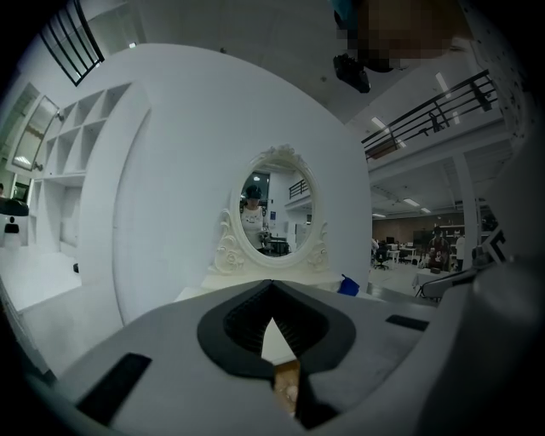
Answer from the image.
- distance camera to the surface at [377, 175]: 250 centimetres
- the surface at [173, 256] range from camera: 55 centimetres
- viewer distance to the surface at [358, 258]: 88 centimetres
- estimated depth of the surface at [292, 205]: 76 centimetres
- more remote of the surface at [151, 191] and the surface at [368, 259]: the surface at [368, 259]
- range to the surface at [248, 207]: 68 centimetres
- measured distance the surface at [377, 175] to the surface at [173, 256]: 381 centimetres
